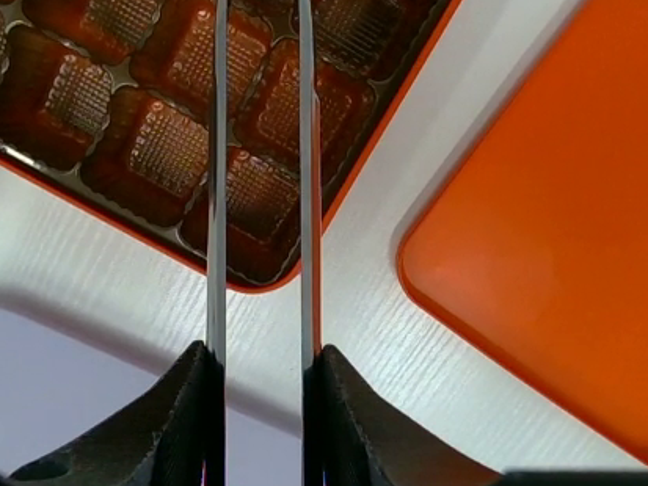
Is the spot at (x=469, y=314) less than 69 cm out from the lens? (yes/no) yes
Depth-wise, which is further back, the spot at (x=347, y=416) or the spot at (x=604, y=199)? the spot at (x=604, y=199)
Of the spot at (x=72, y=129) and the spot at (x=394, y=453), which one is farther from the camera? the spot at (x=72, y=129)
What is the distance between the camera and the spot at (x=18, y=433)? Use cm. 29.8 cm
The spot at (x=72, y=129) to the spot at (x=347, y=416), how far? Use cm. 21.3 cm
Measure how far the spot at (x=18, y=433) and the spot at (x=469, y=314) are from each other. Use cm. 23.5 cm
